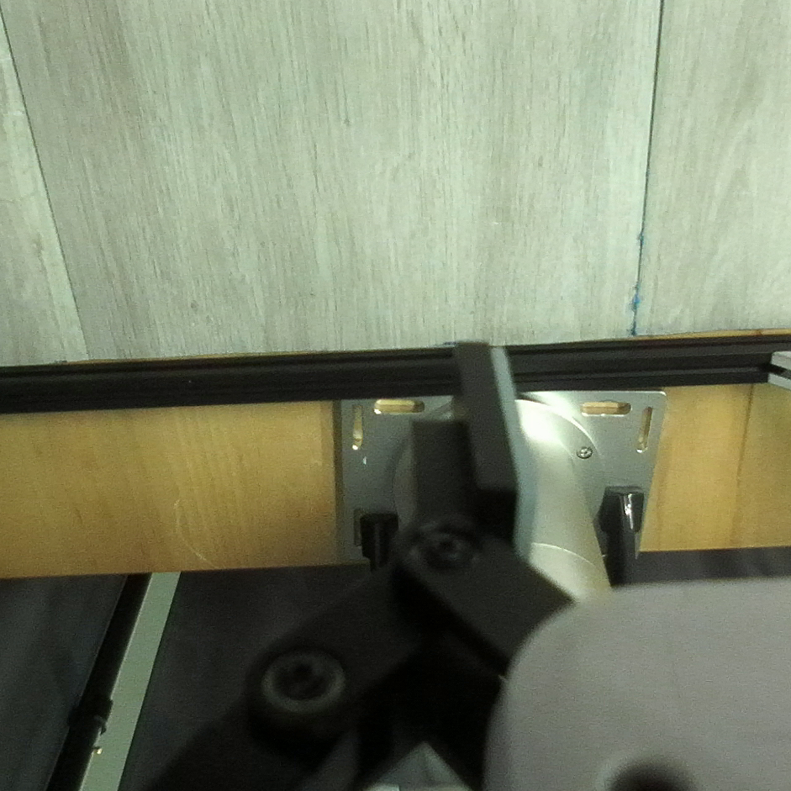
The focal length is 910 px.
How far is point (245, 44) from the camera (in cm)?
43.1
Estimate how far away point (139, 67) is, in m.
0.436
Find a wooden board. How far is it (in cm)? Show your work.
Position in the image: (338, 108)
Endpoints: (38, 144), (647, 144)
Size in pixels = 647 - 38 = 609 px
True size ≈ 30.4 cm
Depth = focal length × true size / size in pixels = 910 × 30.4 / 609 = 45.4 cm
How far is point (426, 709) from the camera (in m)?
0.108
